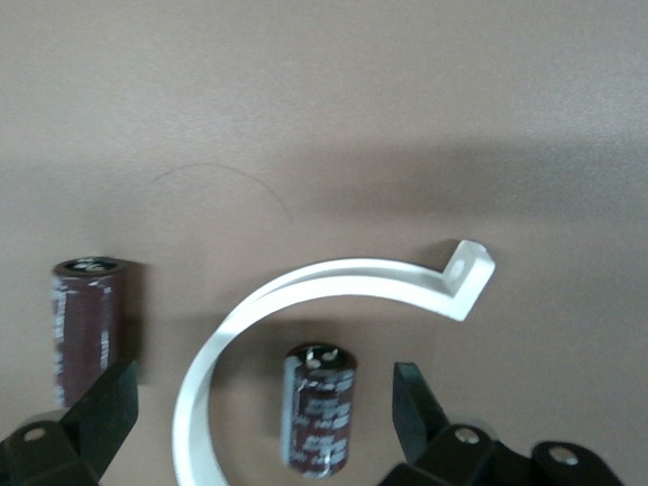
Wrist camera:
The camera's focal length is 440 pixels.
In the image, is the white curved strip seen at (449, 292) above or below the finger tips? above
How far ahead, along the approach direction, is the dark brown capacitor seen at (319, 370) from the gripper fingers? 0.9 cm
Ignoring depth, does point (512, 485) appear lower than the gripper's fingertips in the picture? yes
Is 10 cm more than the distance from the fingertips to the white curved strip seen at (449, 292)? yes
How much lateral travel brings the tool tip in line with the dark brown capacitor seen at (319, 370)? right: 2.1 cm
